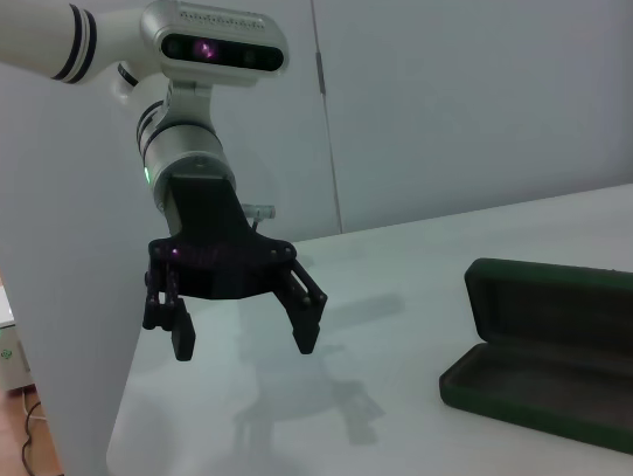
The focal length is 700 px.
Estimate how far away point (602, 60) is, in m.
0.780
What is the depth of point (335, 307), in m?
0.608
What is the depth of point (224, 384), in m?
0.508
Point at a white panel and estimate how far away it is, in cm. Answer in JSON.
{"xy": [49, 336], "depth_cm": 77.1}
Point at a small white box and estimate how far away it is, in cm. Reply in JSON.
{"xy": [5, 352], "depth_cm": 218.3}
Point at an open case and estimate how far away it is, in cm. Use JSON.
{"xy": [562, 363], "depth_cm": 46.3}
